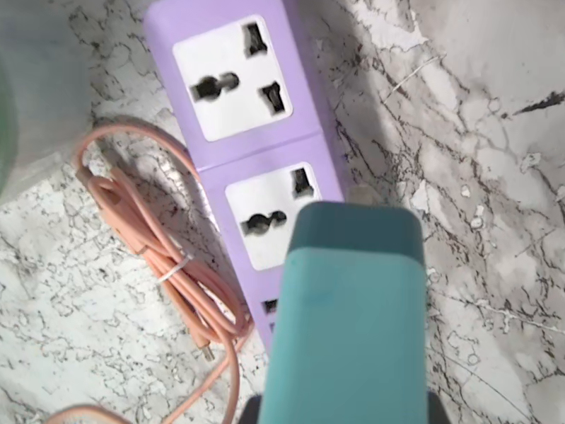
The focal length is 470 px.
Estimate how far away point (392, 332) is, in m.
0.078
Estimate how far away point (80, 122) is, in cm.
19.6
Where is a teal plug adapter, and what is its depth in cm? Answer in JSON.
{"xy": [344, 400], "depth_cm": 7.2}
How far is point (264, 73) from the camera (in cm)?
16.6
